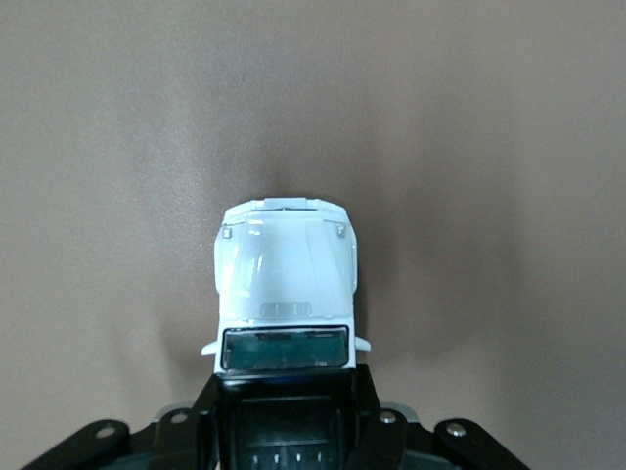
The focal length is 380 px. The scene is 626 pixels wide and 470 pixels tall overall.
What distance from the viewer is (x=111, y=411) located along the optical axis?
163 millimetres

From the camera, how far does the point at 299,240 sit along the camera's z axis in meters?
0.136

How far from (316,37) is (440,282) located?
11.4cm

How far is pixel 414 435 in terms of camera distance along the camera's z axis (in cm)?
11.2

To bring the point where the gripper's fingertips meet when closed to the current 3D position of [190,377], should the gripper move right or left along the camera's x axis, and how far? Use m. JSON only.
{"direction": "left", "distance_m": 0.044}

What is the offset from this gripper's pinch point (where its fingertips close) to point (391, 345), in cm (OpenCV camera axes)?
(4.4, -1.5, 0.3)

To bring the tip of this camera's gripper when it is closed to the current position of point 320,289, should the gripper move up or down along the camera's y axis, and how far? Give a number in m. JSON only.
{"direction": "up", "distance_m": 0.044}

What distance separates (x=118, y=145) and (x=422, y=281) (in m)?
0.138

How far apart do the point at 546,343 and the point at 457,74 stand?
0.412 feet

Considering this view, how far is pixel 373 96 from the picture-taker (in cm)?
15.4

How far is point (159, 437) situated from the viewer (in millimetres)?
103

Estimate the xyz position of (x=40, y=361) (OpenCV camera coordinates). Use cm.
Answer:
(-11.7, 5.2, 15.9)

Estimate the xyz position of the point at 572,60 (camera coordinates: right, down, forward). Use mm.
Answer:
(107, -75, 157)

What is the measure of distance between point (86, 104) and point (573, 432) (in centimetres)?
25.9

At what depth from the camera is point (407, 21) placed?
152 mm

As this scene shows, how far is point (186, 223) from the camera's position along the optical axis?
0.156 m

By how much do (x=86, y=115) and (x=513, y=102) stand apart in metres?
0.174

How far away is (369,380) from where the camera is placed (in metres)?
0.142

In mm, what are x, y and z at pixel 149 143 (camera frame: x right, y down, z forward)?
(-67, -38, 151)

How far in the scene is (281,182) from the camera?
0.513 feet

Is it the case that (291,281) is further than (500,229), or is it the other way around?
(500,229)

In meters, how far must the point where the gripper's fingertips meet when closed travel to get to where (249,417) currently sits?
0.046

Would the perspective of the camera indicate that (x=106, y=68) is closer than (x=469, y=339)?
Yes

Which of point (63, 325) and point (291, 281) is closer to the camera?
point (291, 281)

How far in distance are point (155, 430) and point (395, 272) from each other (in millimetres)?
107
